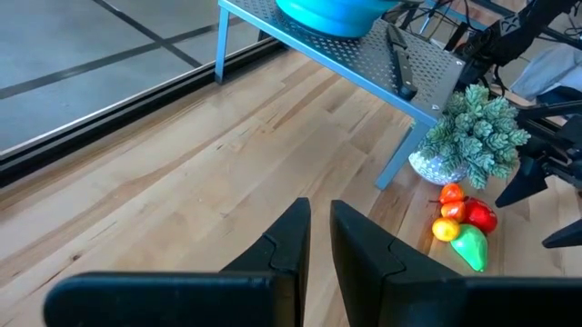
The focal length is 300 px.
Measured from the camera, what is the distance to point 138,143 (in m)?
0.366

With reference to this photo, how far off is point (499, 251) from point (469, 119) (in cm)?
19.1

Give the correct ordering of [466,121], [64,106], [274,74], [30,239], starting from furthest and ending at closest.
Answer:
[64,106] > [274,74] > [466,121] > [30,239]

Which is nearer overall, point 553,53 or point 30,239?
point 30,239

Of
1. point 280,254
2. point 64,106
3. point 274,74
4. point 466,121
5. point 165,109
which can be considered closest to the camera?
point 280,254

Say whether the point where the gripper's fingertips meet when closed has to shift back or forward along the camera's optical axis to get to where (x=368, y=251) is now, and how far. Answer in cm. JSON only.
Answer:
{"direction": "back", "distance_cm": 4.2}

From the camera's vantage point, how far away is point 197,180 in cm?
35.4

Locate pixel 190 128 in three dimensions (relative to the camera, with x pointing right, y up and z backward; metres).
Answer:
(-0.141, 0.052, -0.406)

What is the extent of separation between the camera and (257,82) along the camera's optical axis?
51.9cm

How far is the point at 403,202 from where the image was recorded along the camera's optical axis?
417 millimetres

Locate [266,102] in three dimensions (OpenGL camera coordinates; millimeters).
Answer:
(-43, 106, -489)

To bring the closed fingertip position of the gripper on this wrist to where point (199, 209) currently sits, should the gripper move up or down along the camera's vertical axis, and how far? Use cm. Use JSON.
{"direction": "down", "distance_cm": 2.9}

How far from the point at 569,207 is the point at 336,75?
18.90 inches

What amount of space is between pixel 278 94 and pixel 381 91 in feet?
0.719

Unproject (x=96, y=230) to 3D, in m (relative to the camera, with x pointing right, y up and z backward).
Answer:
(-0.191, -0.063, -0.285)

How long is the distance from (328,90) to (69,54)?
1914 millimetres

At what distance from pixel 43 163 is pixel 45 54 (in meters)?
1.930

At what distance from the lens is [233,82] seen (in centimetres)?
50.1

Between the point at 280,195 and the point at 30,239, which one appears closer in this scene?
the point at 30,239

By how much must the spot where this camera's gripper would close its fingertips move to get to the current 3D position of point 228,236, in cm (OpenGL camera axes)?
(-7.9, -5.7, -20.8)

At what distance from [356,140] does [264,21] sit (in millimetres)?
229

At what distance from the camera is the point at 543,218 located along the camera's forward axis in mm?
471

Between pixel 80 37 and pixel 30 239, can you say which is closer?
pixel 30 239

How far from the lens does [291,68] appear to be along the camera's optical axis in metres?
0.579

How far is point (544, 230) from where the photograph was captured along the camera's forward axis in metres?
0.454

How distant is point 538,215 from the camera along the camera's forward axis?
1.555ft

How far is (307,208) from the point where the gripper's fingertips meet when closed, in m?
0.015
